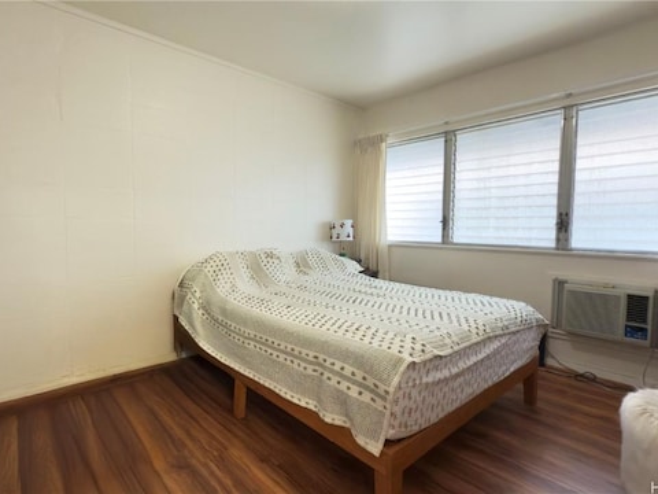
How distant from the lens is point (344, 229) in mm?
3816

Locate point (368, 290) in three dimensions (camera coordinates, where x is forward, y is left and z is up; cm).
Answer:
(255, -28, -32)

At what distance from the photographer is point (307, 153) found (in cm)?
369

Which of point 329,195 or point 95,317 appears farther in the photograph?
point 329,195

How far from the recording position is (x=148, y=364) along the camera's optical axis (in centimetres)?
258

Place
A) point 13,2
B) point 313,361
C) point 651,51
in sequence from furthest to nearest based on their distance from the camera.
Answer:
point 651,51
point 13,2
point 313,361

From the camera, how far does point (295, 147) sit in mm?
3562

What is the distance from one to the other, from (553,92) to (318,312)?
257 cm

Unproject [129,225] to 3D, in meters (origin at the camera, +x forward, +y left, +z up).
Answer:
(2.43, 1.47, 0.16)

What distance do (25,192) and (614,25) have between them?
402cm

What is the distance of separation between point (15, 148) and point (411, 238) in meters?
3.40

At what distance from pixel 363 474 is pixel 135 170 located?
2412 mm

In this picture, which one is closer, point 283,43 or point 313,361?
point 313,361

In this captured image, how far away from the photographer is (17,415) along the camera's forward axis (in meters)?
1.91

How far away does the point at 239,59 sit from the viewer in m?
2.88

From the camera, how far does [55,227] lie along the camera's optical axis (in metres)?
2.11

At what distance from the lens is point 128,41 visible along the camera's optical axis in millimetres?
2371

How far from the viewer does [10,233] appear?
6.40 ft

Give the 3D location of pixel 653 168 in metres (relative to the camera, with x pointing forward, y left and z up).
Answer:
(2.50, -2.20, 0.54)

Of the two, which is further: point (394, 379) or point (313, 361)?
point (313, 361)

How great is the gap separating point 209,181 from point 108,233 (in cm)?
89

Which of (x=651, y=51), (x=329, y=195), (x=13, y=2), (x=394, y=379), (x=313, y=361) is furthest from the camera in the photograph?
(x=329, y=195)

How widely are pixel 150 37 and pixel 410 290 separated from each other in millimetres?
2685
